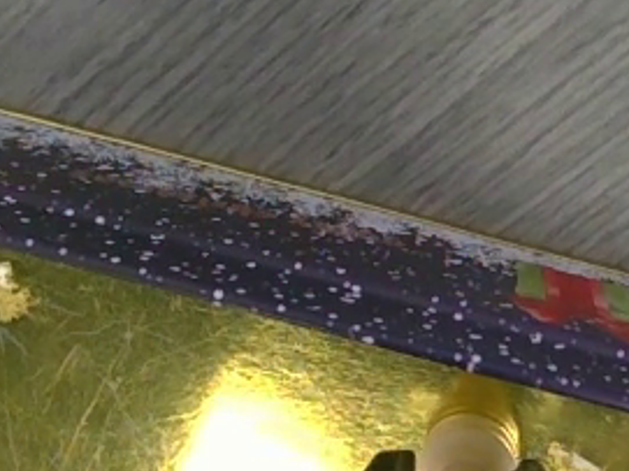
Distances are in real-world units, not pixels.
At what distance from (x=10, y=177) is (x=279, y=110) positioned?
4.5 cm

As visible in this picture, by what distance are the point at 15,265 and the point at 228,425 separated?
1.71 inches

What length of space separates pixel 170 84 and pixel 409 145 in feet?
0.13

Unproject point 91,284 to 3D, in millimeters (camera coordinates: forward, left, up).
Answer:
(172, 35, -9)

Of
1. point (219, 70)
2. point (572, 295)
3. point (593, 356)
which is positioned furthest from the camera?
point (219, 70)

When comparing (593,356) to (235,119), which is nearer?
(593,356)

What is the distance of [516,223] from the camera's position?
16.0 centimetres

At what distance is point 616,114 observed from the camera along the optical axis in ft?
0.50

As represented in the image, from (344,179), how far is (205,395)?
0.04 metres

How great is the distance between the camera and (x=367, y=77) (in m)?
0.16

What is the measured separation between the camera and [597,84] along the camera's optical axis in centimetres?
15.2

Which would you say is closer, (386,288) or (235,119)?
(386,288)

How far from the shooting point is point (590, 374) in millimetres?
113

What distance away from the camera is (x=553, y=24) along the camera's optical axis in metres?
0.15

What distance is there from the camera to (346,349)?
16.7 cm

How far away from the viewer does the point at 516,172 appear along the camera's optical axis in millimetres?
158

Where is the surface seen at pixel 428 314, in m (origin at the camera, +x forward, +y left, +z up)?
(0.118, -0.014, -0.009)

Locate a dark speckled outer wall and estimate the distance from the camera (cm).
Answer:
(203, 216), 13.6 cm
